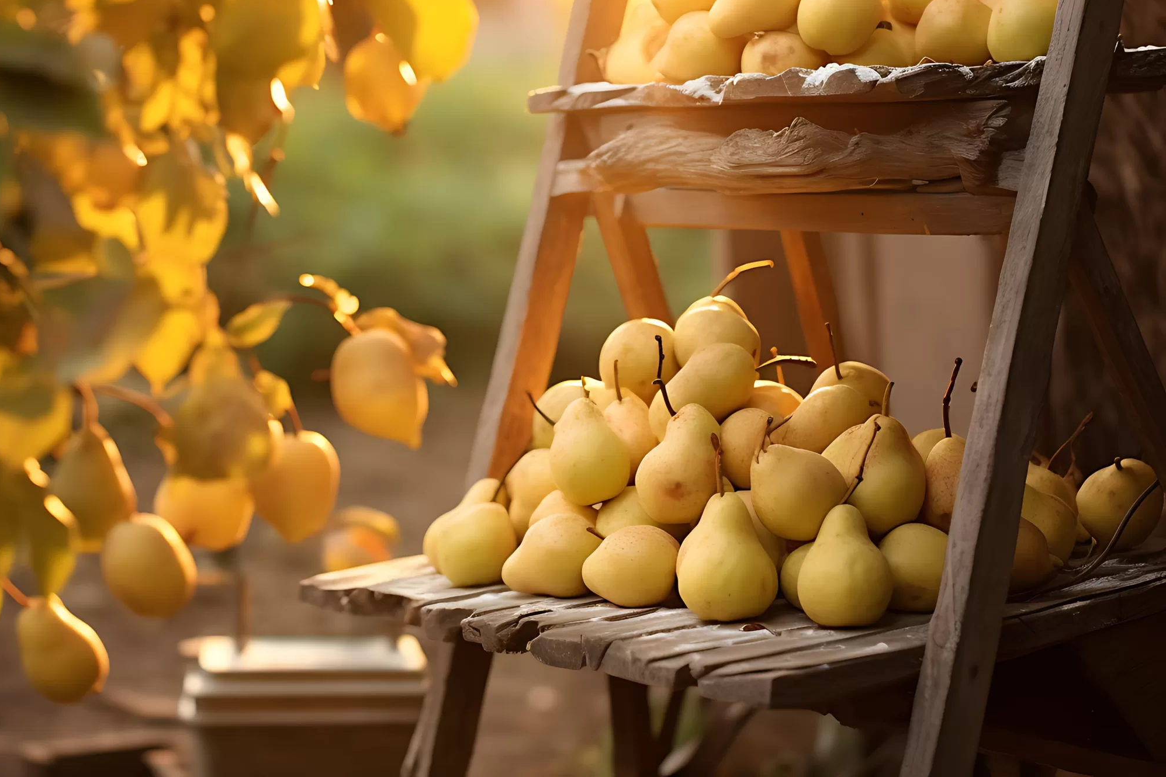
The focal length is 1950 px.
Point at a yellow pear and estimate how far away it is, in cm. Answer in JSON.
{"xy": [843, 574], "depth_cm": 136.7}
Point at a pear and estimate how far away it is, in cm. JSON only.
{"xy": [725, 564], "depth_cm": 139.7}
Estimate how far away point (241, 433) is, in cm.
92.8
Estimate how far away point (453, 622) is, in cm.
146.0
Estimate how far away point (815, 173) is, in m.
1.487
